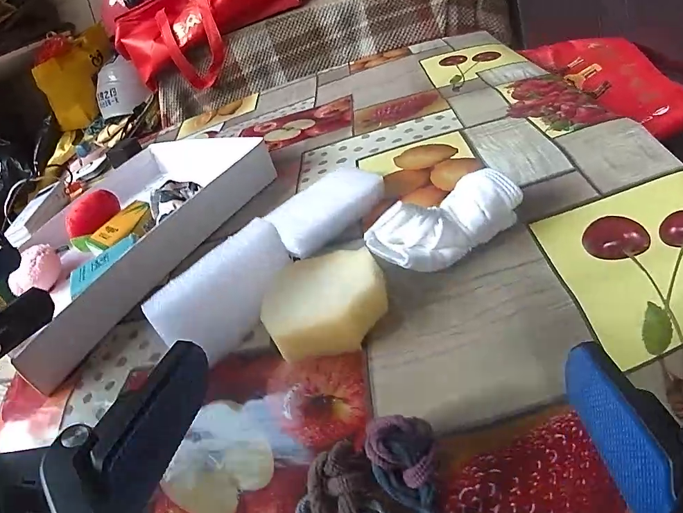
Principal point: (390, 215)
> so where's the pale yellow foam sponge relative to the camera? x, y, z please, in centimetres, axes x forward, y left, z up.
[20.6, 3.1, -4.0]
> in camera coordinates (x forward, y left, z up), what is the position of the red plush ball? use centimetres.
[35.1, 29.5, 1.0]
